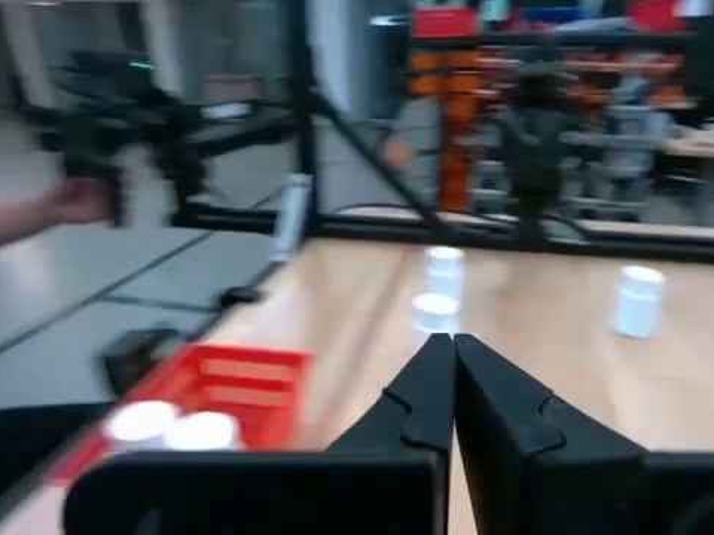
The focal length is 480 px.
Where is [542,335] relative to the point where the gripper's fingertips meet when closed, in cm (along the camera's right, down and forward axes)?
(18.3, 5.6, 40.3)

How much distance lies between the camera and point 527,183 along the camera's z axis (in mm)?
704

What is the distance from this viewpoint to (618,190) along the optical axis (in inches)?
87.89

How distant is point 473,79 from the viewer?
2.458 metres

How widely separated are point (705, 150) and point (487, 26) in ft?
3.924

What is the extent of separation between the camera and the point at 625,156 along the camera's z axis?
213.9 centimetres

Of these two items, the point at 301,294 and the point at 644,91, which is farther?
the point at 644,91

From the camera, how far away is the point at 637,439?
364 mm

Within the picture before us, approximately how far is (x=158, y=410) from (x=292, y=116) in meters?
0.543

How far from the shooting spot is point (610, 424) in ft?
1.244

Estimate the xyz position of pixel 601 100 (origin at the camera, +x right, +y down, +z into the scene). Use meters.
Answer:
(1.131, -0.774, 2.115)

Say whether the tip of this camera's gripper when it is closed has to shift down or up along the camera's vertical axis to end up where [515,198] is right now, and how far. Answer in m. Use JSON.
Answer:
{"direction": "up", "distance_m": 0.127}

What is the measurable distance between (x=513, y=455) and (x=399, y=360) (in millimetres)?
431

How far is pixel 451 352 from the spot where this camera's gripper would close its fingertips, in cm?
1.8

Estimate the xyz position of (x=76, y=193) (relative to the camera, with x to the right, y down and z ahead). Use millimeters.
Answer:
(-329, -87, 594)

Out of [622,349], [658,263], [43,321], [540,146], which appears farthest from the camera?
[43,321]

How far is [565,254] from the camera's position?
2.331 feet

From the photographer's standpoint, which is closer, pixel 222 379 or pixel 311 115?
pixel 222 379

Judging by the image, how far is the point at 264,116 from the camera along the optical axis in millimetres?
946

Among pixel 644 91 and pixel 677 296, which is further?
pixel 644 91

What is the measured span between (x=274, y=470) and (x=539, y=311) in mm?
572

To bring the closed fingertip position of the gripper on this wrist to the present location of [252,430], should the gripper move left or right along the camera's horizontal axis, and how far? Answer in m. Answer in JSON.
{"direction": "left", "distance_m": 0.104}

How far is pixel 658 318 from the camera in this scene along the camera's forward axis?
20.89 inches

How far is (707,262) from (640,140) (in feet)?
5.569

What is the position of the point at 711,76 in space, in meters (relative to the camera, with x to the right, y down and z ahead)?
(2.479, -1.340, 3.113)

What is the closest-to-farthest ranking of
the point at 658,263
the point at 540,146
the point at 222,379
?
the point at 222,379, the point at 540,146, the point at 658,263

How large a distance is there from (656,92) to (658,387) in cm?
211.8
